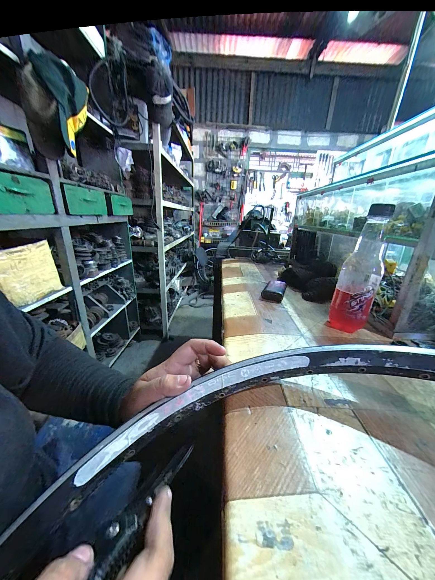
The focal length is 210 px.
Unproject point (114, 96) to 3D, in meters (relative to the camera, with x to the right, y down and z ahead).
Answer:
(-0.606, -1.145, 1.233)

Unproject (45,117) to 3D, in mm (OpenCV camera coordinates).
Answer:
(-545, -547, 663)

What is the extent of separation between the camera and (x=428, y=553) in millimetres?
116

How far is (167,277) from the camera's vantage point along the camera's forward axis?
5.561 ft

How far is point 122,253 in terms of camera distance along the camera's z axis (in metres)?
1.458

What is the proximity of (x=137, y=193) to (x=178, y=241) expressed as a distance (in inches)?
25.18

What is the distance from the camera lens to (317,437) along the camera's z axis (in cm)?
17.4

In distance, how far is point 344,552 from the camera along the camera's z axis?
0.115 m

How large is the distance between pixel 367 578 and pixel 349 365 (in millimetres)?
130

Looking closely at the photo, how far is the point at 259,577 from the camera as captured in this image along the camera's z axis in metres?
0.110

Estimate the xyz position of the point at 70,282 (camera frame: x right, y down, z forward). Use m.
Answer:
(-0.642, -0.033, 0.910)

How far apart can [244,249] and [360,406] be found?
795mm

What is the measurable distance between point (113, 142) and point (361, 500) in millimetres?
1690

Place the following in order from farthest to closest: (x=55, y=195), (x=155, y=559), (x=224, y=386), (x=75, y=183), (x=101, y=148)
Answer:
(x=101, y=148) → (x=75, y=183) → (x=55, y=195) → (x=224, y=386) → (x=155, y=559)

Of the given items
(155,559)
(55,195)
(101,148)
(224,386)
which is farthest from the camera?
(101,148)

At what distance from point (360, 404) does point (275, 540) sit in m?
0.144

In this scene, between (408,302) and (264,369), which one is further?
(408,302)

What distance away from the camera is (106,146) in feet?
4.164

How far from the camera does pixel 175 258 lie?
2243 mm

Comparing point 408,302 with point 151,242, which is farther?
point 151,242

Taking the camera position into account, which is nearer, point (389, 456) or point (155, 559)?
point (155, 559)

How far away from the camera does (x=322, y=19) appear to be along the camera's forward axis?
1485mm

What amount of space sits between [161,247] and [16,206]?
0.935m
